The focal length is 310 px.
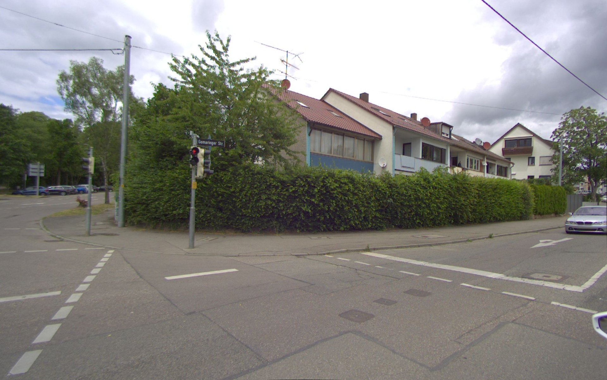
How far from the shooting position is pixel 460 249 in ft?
32.9

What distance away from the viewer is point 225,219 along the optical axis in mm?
13208

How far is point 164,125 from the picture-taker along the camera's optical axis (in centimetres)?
1347

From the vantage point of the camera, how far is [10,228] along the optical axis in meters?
12.8

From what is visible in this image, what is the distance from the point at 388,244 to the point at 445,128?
24936mm

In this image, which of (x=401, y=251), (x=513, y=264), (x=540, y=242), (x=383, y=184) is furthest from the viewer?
(x=383, y=184)

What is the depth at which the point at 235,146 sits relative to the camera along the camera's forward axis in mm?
12788

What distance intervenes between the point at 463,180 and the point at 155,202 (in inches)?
626

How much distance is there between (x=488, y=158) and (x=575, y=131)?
15.2m

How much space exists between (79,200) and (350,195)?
2035 cm

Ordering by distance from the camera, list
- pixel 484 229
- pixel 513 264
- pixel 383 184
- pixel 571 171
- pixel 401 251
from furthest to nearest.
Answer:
pixel 571 171
pixel 484 229
pixel 383 184
pixel 401 251
pixel 513 264

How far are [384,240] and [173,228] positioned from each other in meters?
9.06

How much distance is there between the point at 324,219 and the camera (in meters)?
14.1

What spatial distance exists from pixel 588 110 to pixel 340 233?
4647 centimetres

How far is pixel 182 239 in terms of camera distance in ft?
35.7

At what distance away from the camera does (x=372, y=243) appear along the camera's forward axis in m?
10.4

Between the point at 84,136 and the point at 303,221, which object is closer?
the point at 303,221

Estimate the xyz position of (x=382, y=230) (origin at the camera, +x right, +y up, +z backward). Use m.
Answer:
(3.48, -1.65, -14.19)

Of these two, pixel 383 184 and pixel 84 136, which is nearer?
pixel 383 184

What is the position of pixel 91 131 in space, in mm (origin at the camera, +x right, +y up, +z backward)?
(-19774, 5370, -28667)

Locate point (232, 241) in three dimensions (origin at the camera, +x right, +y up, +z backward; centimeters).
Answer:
(-252, -162, -1068)

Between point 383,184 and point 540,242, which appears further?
point 383,184

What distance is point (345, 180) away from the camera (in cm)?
1365
